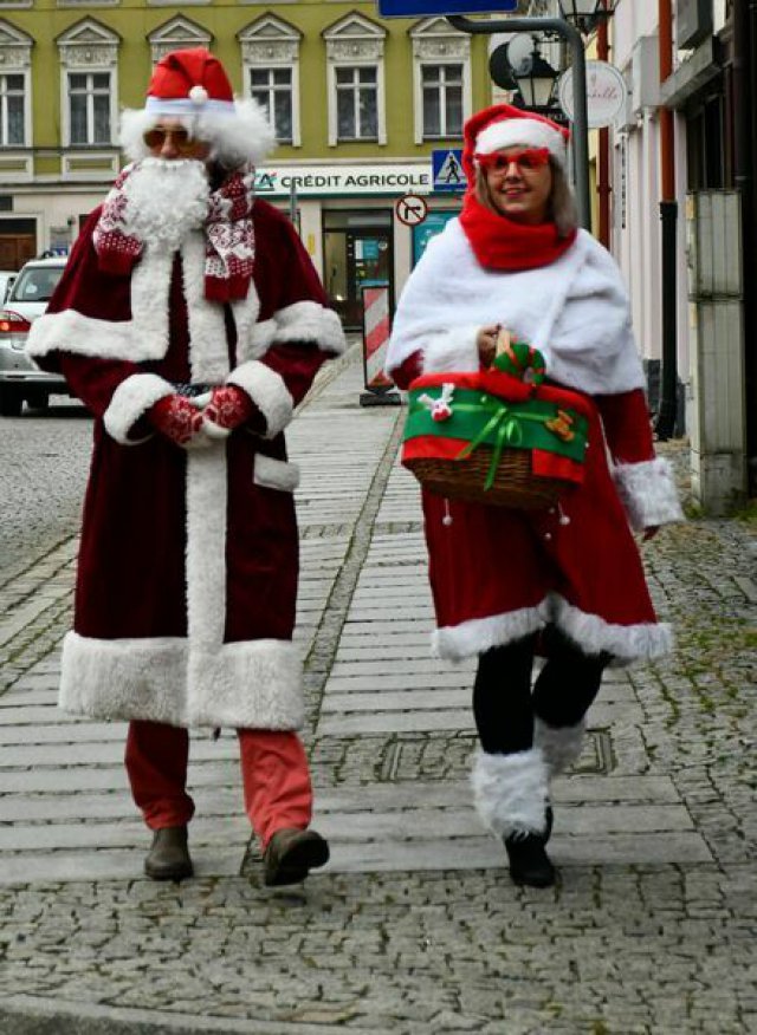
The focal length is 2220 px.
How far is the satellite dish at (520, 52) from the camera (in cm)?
1968.8
